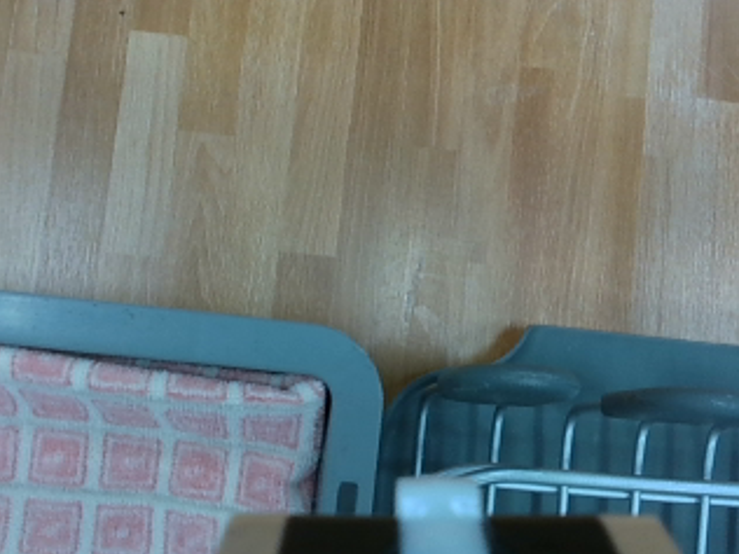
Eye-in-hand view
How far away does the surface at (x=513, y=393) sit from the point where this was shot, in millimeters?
About 213 millimeters.
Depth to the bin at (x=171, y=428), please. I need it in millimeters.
It's about 230 millimeters away.
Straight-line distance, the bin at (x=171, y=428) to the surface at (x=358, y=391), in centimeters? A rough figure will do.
6 centimeters or so.
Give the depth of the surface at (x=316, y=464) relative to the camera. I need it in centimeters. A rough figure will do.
23 centimeters or so.
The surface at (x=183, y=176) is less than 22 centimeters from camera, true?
No
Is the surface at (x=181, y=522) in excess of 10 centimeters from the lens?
Yes
